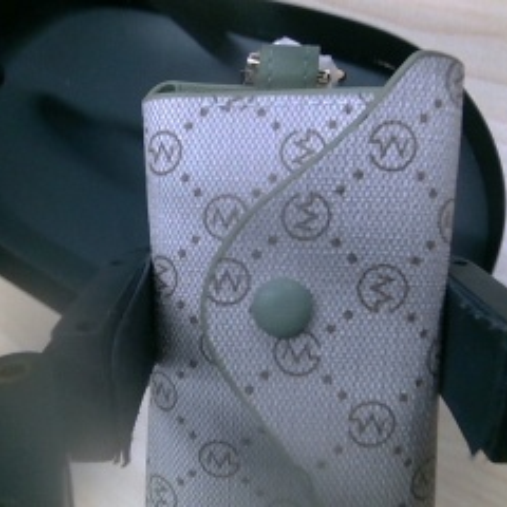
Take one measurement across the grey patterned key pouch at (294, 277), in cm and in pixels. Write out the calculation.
Physical span ≈ 5.1 cm
Endpoints: (157, 277), (444, 277)
Span in pixels = 444 − 157 = 287 px
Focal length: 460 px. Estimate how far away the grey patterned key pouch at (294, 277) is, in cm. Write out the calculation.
Distance from the camera = focal length × physical span / span in pixels = 460 × 5.1 / 287 = 8.2 cm
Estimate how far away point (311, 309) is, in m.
0.079
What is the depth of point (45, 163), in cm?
25.1
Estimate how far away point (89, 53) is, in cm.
24.4
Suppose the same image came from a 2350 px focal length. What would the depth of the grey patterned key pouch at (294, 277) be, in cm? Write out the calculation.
Distance from the camera = focal length × physical span / span in pixels = 2350 × 5.1 / 287 = 41.8 cm
